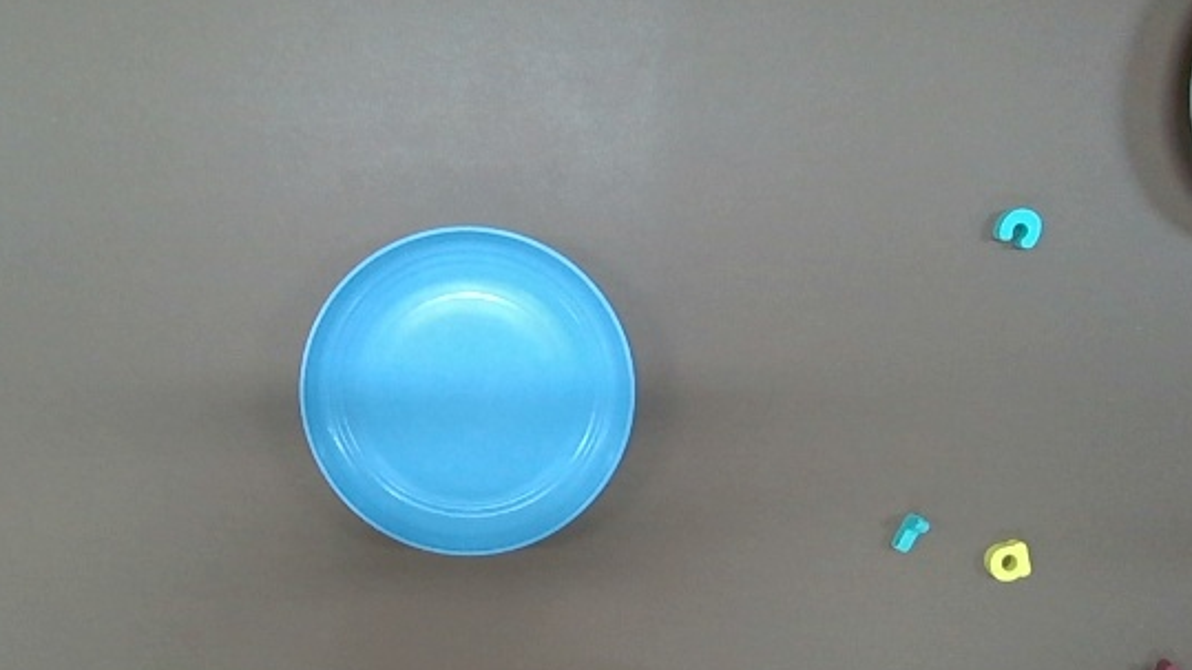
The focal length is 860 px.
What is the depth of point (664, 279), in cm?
51.8
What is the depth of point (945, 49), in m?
0.491
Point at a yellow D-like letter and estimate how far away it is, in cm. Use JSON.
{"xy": [1007, 558], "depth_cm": 55.5}
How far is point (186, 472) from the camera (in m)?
0.542
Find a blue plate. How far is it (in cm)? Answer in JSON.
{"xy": [467, 363], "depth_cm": 52.1}
